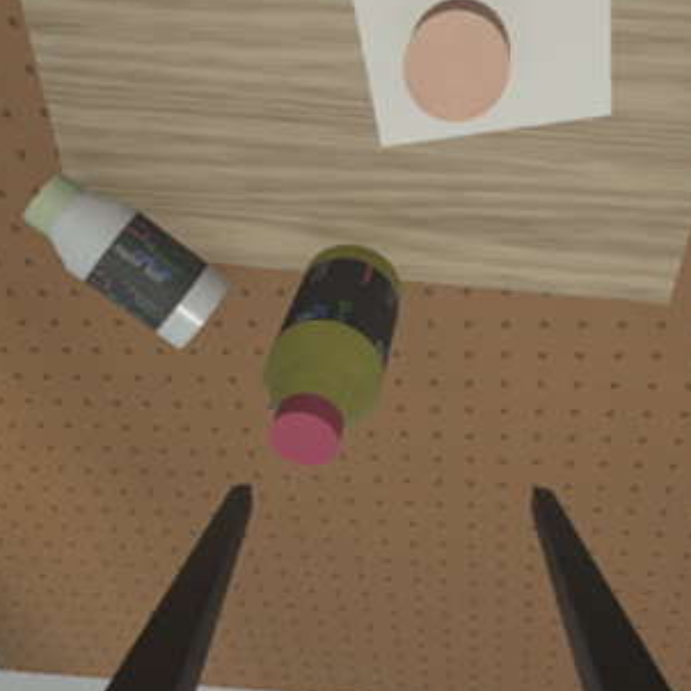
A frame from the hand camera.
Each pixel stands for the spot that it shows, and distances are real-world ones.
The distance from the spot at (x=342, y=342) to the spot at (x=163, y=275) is 11.0cm.
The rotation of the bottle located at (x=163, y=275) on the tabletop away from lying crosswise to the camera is 39 degrees.
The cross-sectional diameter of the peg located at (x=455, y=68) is 4.2cm.
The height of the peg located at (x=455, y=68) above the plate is 2.5cm.
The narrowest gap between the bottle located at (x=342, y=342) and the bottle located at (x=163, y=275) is 3.6cm.
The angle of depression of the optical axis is 53 degrees.
